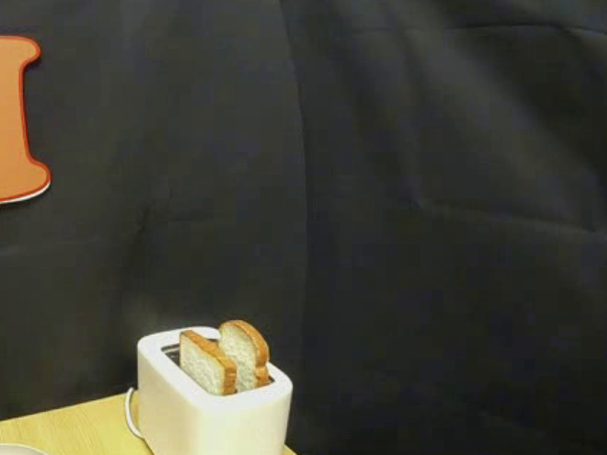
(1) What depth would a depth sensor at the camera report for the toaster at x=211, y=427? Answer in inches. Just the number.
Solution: 15.8
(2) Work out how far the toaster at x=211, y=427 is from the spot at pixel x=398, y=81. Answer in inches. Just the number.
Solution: 25.7
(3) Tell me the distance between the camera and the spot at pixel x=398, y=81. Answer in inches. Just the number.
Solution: 29.0
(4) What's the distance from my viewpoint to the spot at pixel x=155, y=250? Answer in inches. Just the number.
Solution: 28.5
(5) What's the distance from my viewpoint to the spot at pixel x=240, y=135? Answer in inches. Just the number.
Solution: 31.6
